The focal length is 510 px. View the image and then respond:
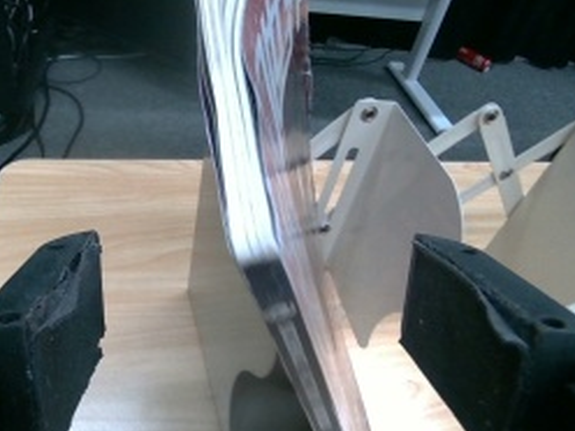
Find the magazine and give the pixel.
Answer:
(260, 135)

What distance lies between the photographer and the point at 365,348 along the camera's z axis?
0.353m

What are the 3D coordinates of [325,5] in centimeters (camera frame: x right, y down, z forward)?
(12.5, -73.7, 184.7)

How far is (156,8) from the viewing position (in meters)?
1.560

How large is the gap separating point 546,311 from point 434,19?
203.4cm

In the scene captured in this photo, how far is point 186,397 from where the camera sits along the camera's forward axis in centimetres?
29.5

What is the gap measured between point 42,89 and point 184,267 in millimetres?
1442

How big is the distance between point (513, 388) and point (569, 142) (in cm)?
31.4

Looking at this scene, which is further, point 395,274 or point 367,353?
point 367,353

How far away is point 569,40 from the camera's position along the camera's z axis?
2491mm

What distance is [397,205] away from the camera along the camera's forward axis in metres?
0.288

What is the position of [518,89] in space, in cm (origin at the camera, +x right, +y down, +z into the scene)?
(94.3, -52.3, 229.5)

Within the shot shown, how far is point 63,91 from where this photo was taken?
1.557 m

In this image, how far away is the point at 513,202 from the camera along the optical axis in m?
0.383

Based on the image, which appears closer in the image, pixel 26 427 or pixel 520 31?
pixel 26 427

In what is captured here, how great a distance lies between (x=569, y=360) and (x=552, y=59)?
9.126 feet

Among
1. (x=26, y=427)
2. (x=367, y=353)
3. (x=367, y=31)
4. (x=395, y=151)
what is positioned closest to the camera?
(x=26, y=427)

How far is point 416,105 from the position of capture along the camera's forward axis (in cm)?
197.6
